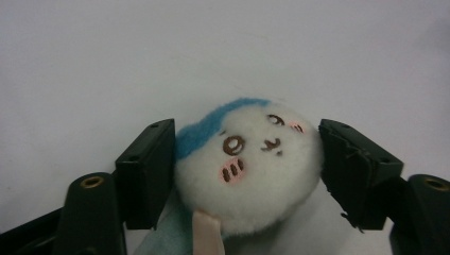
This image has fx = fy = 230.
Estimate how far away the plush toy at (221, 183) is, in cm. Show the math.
Physical size ≈ 4.2 cm
Edges: (175, 167), (294, 209)
Apparent size = √((294 − 175)² + (209 − 167)²) = 126 px
Depth = focal length × physical size ÷ apparent size = 230 × 4.2 ÷ 126 = 7.7 cm
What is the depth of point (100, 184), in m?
0.063
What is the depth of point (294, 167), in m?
0.073
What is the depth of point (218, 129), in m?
0.079
